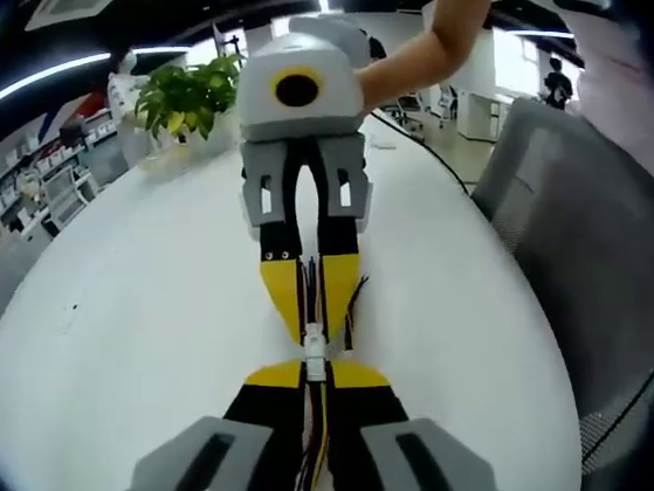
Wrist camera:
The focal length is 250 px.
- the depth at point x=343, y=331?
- 0.183 m.
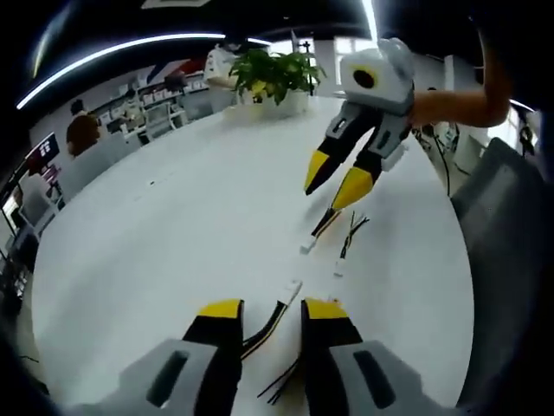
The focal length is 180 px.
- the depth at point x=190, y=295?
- 0.147 m.
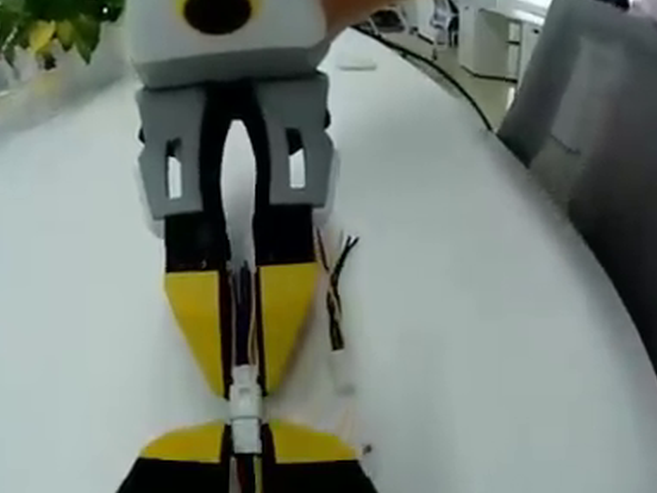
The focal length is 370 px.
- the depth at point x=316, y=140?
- 0.141 m.
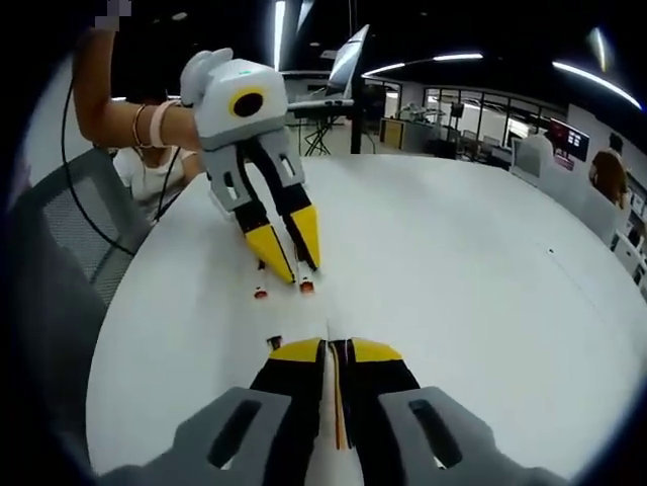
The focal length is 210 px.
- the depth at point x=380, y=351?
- 0.094 m.
